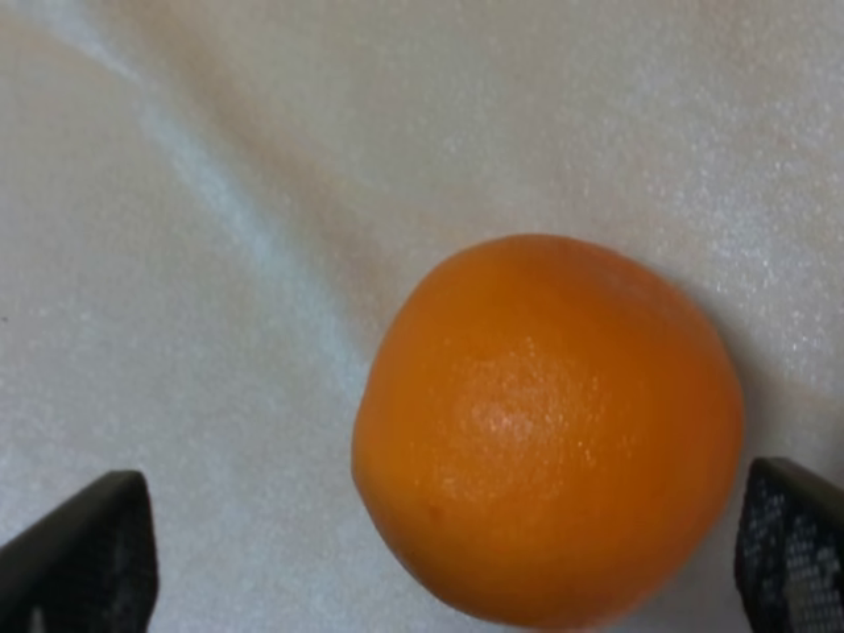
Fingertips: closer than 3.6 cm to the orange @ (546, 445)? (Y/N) Y
